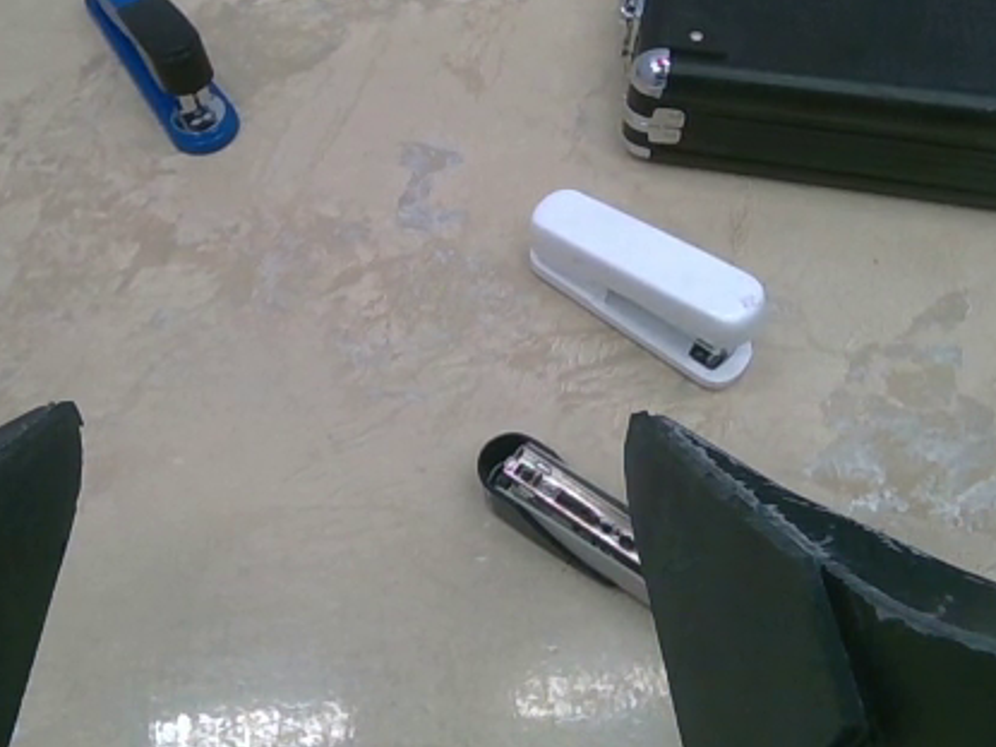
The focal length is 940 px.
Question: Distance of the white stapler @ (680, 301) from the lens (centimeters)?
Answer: About 36.2 cm.

